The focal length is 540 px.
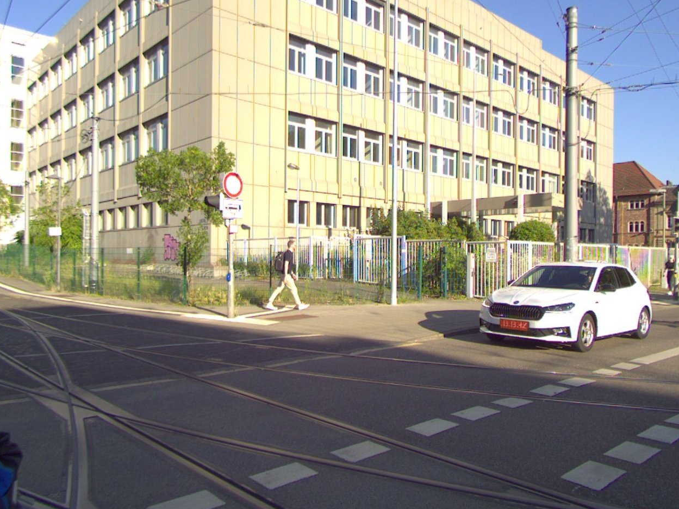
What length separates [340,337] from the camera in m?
9.76

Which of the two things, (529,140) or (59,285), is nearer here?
(59,285)

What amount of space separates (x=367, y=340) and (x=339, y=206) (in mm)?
27025

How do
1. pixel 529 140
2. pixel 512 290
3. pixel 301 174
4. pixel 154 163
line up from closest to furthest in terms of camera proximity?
1. pixel 512 290
2. pixel 154 163
3. pixel 301 174
4. pixel 529 140

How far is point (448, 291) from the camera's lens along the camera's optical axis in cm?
1917

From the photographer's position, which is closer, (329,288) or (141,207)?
(329,288)

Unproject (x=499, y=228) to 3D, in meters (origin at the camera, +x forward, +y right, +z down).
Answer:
(50.76, 14.66, -2.26)

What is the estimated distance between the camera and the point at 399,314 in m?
12.6

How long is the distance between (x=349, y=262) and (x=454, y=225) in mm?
5257

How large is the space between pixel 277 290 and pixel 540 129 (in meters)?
48.5

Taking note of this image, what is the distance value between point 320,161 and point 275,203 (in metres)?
4.71

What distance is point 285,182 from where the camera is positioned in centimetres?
3268

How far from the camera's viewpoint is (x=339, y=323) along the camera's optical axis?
37.3 ft

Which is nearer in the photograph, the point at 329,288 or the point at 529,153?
the point at 329,288

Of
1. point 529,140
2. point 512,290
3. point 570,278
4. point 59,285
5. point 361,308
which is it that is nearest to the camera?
point 512,290

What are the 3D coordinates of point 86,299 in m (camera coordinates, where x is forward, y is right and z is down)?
(16.92, -8.17, 1.41)

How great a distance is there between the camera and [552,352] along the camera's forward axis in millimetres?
8529

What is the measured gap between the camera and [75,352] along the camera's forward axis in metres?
7.89

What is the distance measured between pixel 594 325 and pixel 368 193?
29.4m

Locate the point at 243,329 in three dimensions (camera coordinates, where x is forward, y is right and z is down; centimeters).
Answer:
(1062, -192, 143)

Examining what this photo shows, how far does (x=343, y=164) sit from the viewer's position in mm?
36247

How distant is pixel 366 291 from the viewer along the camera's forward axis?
18.7 metres

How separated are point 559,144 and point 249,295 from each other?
5135cm
